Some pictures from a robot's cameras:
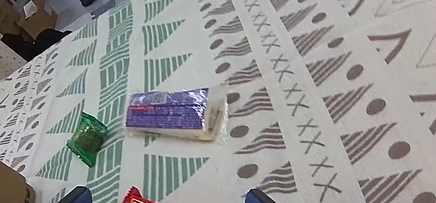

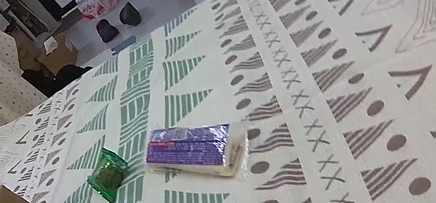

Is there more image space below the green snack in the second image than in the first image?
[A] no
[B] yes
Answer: A
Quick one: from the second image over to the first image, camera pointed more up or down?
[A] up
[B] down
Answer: B
